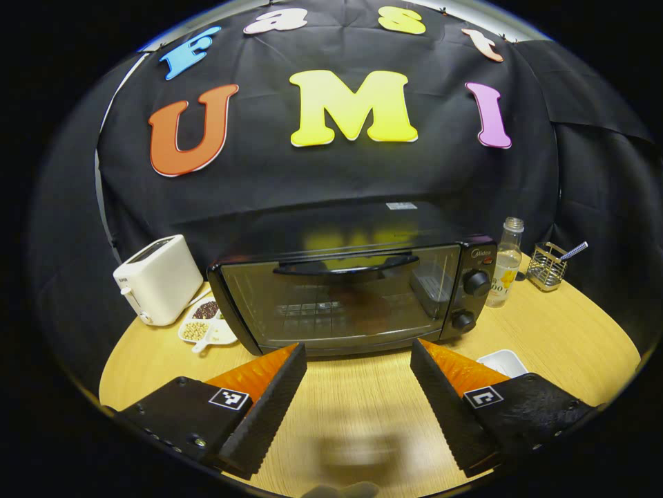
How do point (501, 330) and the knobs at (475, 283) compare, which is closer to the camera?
the knobs at (475, 283)
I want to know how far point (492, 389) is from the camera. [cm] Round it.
6 centimetres
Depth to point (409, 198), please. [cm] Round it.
56 centimetres
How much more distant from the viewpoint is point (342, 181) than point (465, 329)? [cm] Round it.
30 centimetres
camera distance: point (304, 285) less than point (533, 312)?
yes
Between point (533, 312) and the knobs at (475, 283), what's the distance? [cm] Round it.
25 centimetres
